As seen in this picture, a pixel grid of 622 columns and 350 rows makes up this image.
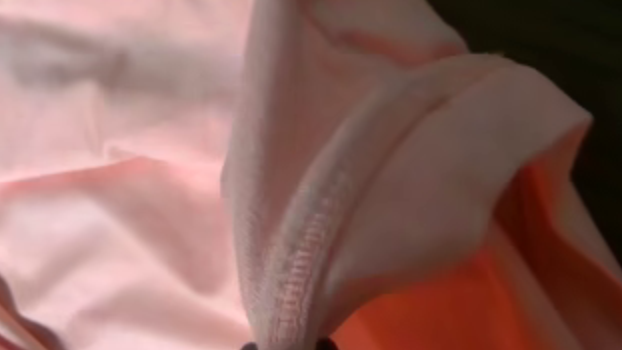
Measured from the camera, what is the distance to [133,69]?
0.574ft

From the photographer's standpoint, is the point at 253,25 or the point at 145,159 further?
the point at 145,159

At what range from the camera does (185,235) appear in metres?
0.178

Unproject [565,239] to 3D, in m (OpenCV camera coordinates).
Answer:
(0.047, 0.012, 0.123)

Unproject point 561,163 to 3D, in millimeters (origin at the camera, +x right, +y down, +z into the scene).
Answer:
(47, -2, 123)

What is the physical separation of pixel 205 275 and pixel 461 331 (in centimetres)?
7.3

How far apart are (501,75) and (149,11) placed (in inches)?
3.75

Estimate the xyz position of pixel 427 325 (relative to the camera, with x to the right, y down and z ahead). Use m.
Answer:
(0.024, 0.031, 0.135)

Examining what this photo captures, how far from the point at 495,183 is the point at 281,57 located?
0.158 ft

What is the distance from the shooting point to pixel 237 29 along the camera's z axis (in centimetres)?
15.5

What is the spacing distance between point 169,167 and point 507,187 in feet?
0.304

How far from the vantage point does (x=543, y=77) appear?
12.2 cm

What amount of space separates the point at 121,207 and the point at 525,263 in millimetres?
114

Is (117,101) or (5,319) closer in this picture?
(117,101)

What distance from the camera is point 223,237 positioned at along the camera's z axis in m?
0.172

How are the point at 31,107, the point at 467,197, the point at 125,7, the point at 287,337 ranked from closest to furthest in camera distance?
the point at 287,337, the point at 467,197, the point at 125,7, the point at 31,107

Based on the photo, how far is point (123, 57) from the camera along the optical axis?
0.579 ft

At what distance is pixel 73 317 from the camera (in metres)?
0.210

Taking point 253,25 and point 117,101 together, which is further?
point 117,101

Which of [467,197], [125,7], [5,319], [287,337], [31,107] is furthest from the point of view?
[5,319]

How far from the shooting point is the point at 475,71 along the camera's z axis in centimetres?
12.2

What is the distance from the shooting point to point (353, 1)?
0.440ft

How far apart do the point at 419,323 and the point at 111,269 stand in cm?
10.2
